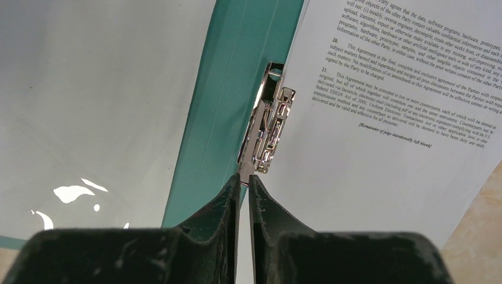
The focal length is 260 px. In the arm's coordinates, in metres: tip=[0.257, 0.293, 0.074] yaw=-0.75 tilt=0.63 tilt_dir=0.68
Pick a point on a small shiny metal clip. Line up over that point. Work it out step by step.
Small shiny metal clip: at (274, 97)
Where the gripper would land: (240, 161)
Offset right in the picture ≈ 0.024 m
Offset up in the picture ≈ 0.044 m
Picture right, in the arm's axes = (cos(yaw), sin(yaw)) = (cos(-0.75), sin(-0.75)) = (0.732, -0.682)
Picture up, in the arm's axes = (-sin(yaw), cos(yaw)) = (0.682, 0.732)
Move = offset right × picture right + offset up × picture up = 0.024 × (0.732, -0.682) + 0.044 × (0.682, 0.732) = (0.048, 0.016) m
New position = tip + move = (0.257, 0.293) + (0.048, 0.016) = (0.305, 0.309) m
Length of the move = √(0.048² + 0.016²) = 0.051 m
Lined up before moving (within 0.02 m)? 0.051 ≥ 0.02, so no
